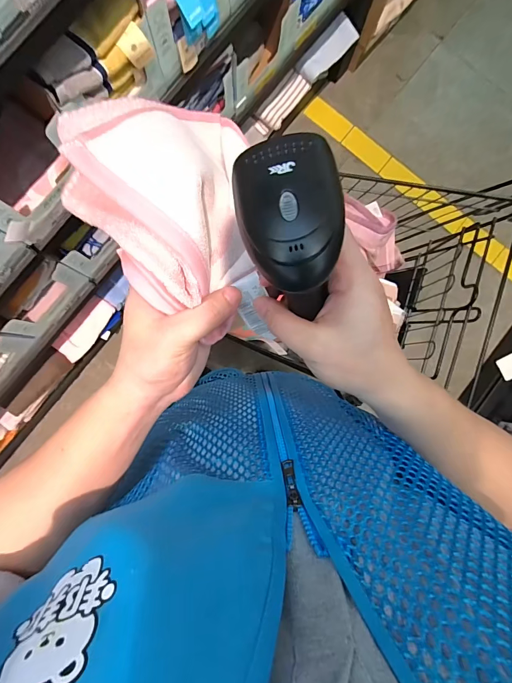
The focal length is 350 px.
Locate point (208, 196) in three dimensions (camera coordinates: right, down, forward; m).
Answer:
(-0.037, -0.112, 0.271)

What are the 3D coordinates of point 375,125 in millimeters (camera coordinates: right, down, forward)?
(455, -823, 1340)

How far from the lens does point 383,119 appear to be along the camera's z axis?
52.15 inches

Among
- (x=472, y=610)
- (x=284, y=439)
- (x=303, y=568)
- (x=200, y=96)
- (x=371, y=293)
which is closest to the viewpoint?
(x=472, y=610)

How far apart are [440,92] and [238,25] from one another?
96.9cm

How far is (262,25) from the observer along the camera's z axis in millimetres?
810

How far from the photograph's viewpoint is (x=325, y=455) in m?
0.282

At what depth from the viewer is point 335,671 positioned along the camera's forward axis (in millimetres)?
153

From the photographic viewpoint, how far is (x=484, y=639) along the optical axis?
159 millimetres

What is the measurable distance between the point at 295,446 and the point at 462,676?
0.164 metres

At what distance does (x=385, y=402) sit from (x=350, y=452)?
0.177 ft

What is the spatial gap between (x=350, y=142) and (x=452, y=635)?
1.485 m

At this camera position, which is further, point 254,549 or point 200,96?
point 200,96

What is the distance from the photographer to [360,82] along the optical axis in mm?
1305

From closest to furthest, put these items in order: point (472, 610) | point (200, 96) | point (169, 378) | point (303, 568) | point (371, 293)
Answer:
1. point (472, 610)
2. point (303, 568)
3. point (371, 293)
4. point (169, 378)
5. point (200, 96)

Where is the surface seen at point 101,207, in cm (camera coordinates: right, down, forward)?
(-11.6, -10.1, 26.3)

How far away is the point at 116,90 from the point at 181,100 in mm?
198

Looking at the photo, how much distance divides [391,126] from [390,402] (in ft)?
4.663

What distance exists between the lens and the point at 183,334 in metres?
0.257

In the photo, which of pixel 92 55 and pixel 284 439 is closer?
pixel 284 439

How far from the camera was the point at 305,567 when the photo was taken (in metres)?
0.203

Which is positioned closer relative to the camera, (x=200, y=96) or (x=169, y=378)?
(x=169, y=378)

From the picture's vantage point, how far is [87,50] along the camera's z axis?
0.499 m
